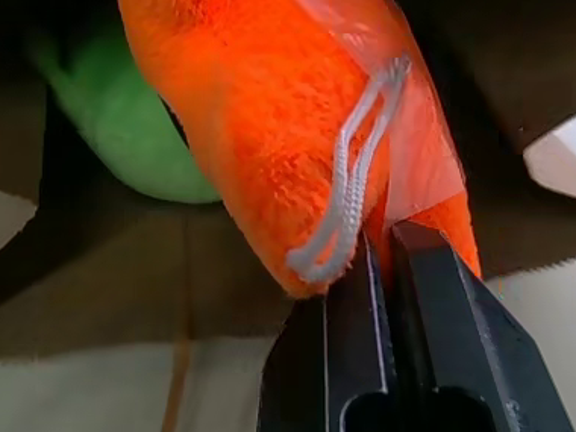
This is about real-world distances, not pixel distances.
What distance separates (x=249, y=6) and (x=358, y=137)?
0.094 ft

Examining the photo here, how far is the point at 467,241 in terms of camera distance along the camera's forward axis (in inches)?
4.12

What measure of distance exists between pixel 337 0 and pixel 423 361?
0.211 feet

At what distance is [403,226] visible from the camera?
0.09 m

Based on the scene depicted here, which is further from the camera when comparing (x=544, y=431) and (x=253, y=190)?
(x=253, y=190)

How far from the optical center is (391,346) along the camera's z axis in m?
0.07

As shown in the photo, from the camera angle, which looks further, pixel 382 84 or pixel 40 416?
pixel 40 416

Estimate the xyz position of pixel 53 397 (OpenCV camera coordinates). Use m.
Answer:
(-0.066, 0.051, 0.172)

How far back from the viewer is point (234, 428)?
0.542 feet

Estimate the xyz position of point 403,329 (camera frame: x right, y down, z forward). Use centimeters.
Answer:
(1.4, 1.3, 6.9)

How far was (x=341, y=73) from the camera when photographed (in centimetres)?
9.3

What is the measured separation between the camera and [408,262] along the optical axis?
0.08 meters

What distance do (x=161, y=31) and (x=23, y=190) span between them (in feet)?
0.24

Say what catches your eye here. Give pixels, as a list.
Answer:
- light green plush toy [123,118]

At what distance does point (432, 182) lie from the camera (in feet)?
0.32

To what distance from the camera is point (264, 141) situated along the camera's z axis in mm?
81

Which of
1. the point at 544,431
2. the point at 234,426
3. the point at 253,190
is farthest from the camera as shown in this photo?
the point at 234,426

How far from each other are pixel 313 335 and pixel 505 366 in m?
0.02
